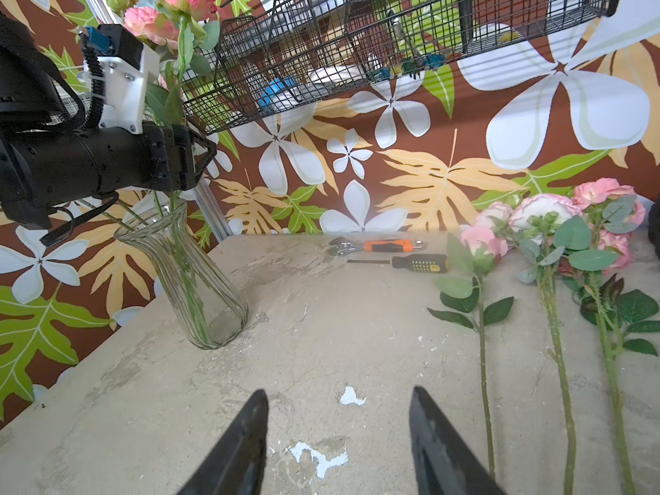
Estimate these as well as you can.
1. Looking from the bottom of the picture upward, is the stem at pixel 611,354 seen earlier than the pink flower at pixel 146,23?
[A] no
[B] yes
[B]
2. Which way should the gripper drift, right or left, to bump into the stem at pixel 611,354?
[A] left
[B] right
[B]
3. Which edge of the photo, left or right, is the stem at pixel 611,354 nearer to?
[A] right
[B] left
[A]
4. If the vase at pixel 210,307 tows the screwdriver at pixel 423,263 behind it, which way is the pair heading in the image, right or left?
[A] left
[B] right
[A]
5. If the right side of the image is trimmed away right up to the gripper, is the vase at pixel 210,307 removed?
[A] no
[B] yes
[A]
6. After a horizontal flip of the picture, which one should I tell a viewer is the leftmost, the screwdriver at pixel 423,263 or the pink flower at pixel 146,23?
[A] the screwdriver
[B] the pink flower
[A]
